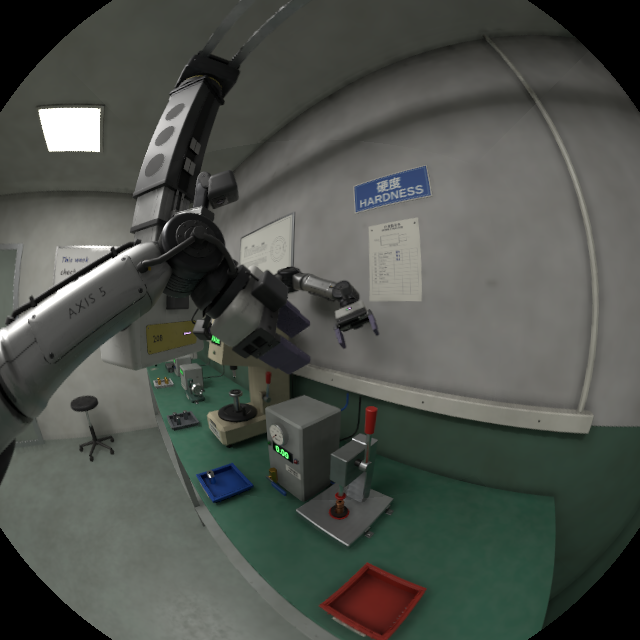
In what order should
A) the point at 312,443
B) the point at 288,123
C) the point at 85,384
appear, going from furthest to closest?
the point at 85,384 → the point at 288,123 → the point at 312,443

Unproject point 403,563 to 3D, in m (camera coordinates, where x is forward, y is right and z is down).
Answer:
(0.303, 0.203, 0.592)

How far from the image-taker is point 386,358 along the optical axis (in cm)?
82.0

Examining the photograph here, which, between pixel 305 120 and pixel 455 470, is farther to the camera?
pixel 305 120

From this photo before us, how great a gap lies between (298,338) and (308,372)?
0.636ft

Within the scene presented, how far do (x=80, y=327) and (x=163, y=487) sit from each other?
6.695 feet

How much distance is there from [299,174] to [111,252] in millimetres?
1247

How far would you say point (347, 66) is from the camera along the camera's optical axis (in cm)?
68.1

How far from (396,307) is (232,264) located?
2.220 ft

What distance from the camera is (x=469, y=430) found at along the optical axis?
587 mm

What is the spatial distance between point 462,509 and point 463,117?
1.349m

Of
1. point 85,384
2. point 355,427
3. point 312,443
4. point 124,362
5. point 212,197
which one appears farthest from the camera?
point 85,384

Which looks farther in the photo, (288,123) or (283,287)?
(288,123)

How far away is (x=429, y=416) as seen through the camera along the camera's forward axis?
693mm

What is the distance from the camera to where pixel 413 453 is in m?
0.726

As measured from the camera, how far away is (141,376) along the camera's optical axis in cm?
199.1

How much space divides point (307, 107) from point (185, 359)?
217.4 centimetres

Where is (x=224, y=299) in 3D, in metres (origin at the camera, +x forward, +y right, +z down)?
(0.215, -0.095, -0.020)

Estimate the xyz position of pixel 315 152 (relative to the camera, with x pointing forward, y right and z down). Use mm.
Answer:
(1029, -25, -919)

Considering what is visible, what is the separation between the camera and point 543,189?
375 millimetres

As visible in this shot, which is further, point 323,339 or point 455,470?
point 323,339

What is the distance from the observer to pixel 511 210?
0.471 meters

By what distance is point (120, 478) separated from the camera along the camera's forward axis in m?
1.082
